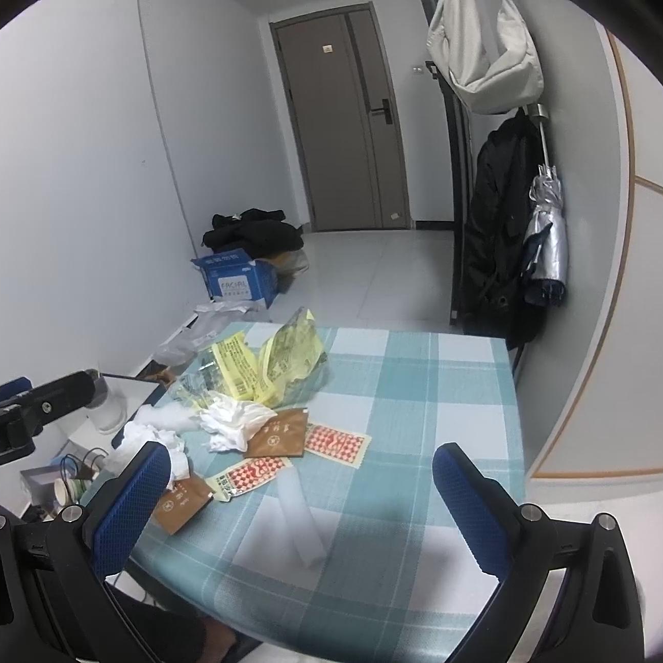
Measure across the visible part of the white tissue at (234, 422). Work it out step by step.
Physical span ≈ 5.0 cm
Edge pixels: (228, 450), (240, 401)
Span in pixels = √((240 − 228)² + (450 − 401)²) = 50 px
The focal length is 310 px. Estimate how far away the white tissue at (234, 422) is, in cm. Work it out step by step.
Depth = focal length × physical span / span in pixels = 310 × 5.0 / 50 = 31.0 cm
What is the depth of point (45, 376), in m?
0.686
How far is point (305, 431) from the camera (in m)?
0.294
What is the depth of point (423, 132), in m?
1.656
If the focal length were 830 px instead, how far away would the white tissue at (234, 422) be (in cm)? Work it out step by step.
Depth = focal length × physical span / span in pixels = 830 × 5.0 / 50 = 83.0 cm
